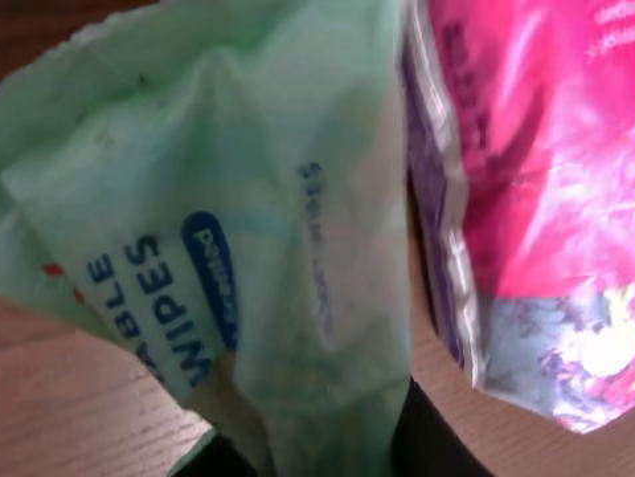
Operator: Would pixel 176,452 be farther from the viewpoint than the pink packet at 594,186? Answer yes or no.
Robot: Yes
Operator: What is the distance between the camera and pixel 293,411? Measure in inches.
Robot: 3.0 in
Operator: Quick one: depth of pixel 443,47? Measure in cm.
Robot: 8.5 cm
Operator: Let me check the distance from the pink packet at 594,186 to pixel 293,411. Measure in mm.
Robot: 70 mm
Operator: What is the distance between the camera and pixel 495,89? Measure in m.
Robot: 0.080 m
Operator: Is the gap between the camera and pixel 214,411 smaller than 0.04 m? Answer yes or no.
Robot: No
